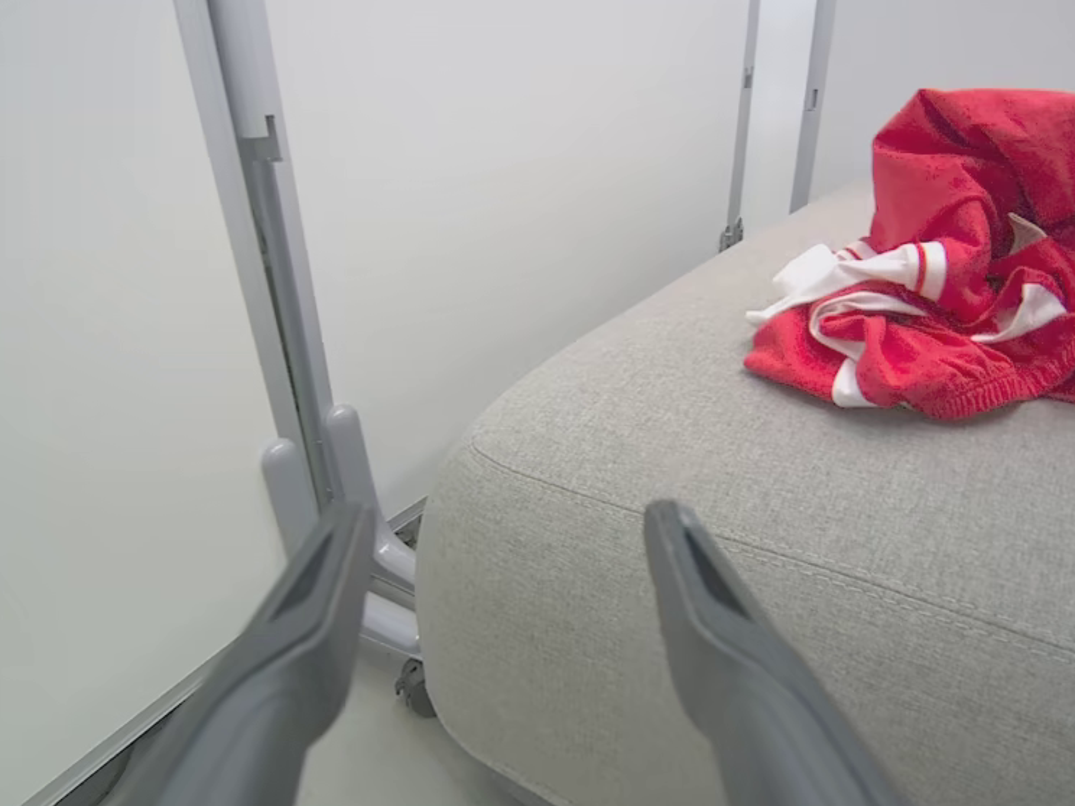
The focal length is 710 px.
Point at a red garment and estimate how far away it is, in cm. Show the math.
Location: (970, 314)
Endpoints: (959, 417), (978, 90)
Size in pixels = √((978 − 959)² + (417 − 90)²) = 328 px
Actual size ≈ 16.3 cm
Depth = focal length × actual size / size in pixels = 710 × 16.3 / 328 = 35.3 cm
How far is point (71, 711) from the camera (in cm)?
52.6
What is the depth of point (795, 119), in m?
1.336
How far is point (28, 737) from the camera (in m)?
0.501
